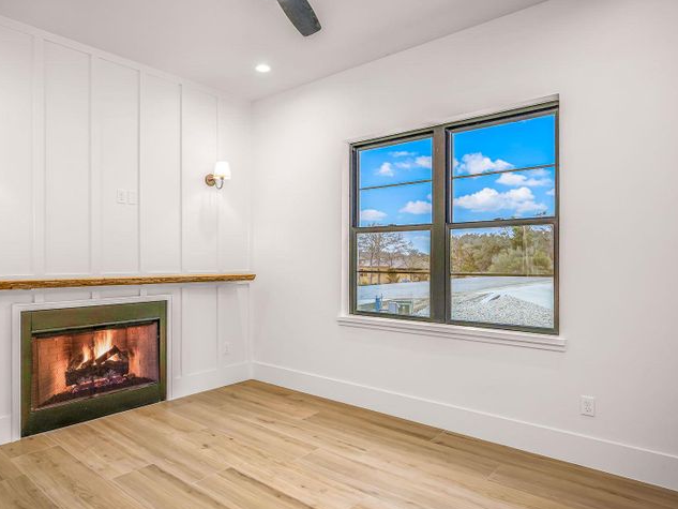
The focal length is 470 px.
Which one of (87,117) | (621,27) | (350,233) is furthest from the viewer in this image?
(350,233)

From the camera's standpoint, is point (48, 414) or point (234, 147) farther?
point (234, 147)

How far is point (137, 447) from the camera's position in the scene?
118 inches

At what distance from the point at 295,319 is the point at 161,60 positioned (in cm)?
257

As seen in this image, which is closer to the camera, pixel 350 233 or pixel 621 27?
pixel 621 27

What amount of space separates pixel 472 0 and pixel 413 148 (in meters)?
1.12

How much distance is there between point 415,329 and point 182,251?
7.04 ft

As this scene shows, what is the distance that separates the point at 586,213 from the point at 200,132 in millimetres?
3224

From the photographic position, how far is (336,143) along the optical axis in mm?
4188

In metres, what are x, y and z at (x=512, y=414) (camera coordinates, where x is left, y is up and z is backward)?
(-1.14, -1.06, -3.27)

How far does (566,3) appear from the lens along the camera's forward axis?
308cm

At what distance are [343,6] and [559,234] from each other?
2.01 meters

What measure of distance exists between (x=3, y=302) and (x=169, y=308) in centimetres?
130

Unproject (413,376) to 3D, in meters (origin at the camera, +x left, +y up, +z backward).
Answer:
(-0.57, -0.94, -3.71)

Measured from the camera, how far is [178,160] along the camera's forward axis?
4.12m

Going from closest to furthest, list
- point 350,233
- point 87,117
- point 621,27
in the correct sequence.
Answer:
point 621,27 < point 87,117 < point 350,233

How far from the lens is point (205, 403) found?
394cm

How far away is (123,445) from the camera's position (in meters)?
3.01

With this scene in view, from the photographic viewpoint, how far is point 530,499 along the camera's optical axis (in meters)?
2.56

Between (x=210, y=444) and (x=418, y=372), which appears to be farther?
(x=418, y=372)

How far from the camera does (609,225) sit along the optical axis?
295cm

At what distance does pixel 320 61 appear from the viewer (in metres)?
3.92

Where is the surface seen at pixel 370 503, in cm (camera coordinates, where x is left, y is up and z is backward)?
(-15, -128, -245)
